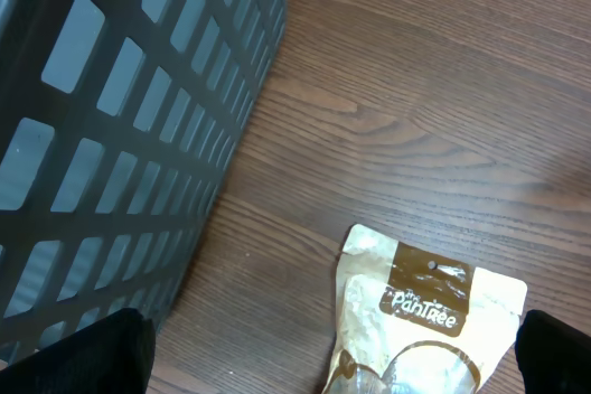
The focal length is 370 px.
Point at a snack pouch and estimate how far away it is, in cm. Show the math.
Position in the image: (429, 309)
Endpoints: (336, 312), (504, 353)
Size in the image = √((504 - 336)² + (353 - 312)²) = 173 px
Actual size ≈ 14.5 cm
Depth = focal length · actual size / size in the image = 370 · 14.5 / 173 = 31.0 cm
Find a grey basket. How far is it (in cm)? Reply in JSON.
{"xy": [113, 83], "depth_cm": 12.3}
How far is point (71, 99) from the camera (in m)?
0.107
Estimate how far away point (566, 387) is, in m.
0.076
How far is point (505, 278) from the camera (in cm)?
31.5
